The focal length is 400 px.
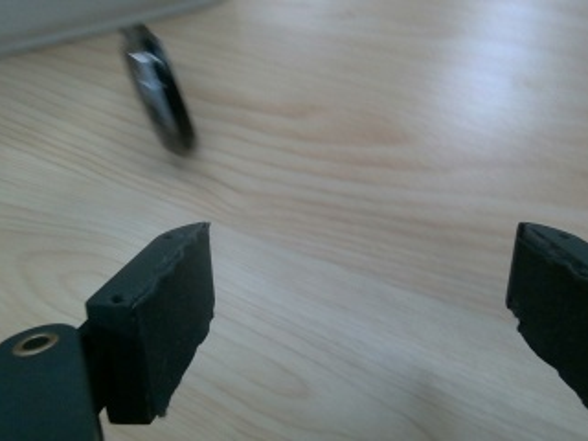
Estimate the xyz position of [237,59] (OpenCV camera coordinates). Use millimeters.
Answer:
(-33, -96, 241)

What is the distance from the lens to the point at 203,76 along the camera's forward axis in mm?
233

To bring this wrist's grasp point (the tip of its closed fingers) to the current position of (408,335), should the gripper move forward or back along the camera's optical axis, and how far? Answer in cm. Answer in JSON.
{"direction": "forward", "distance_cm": 2.9}

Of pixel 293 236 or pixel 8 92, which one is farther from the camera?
pixel 8 92

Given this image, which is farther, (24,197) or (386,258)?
(24,197)

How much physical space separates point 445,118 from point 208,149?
12.2cm

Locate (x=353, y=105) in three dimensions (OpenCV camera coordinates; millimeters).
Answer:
(32, -61, 211)

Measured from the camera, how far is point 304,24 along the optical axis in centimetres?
25.9

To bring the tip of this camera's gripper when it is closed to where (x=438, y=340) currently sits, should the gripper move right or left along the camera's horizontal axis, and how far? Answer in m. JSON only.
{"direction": "right", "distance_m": 0.033}

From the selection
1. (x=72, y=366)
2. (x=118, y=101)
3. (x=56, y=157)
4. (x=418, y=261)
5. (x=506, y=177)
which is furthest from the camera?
(x=118, y=101)

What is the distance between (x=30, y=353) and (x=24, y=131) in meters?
0.19

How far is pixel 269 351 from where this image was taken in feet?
0.46

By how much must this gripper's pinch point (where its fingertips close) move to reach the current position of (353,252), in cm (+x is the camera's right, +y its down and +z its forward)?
(0.6, 0.7, 5.0)

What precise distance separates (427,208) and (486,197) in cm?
2.8

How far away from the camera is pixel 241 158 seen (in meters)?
0.19

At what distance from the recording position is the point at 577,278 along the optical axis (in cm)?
6.9

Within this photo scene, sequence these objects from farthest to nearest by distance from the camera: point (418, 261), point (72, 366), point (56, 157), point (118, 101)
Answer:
point (118, 101) > point (56, 157) > point (418, 261) > point (72, 366)

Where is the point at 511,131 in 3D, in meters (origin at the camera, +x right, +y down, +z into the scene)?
(0.111, -0.045, 0.194)

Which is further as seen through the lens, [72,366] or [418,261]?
[418,261]

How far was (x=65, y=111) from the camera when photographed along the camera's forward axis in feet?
0.73

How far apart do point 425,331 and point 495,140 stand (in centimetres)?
10.9

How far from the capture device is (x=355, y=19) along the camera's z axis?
260mm

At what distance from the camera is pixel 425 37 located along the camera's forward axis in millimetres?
245

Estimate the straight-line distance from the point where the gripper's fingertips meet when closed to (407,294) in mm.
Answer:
50

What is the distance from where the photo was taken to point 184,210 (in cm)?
17.8

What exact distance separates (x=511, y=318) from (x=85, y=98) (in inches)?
9.25

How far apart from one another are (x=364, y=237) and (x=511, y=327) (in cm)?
6.4
